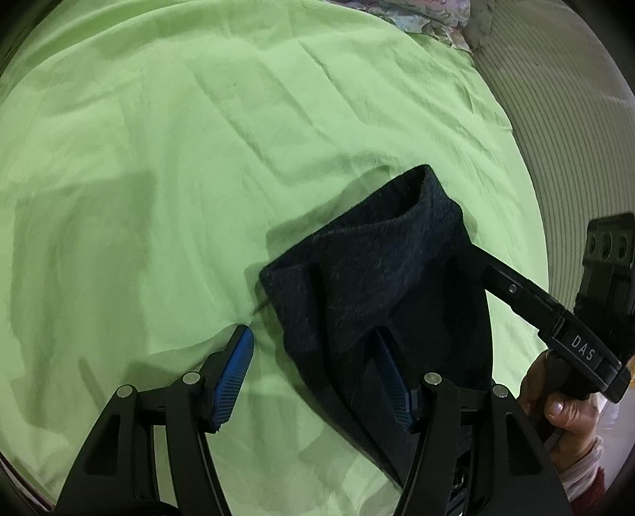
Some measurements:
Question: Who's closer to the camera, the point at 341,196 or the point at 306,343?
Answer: The point at 306,343

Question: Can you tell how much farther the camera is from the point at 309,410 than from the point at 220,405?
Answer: 6.5cm

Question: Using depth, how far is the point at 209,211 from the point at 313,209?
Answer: 5.8cm

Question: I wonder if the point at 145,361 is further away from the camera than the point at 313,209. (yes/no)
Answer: No

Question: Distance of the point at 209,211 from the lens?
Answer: 11.2cm

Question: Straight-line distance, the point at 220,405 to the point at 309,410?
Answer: 8.3cm

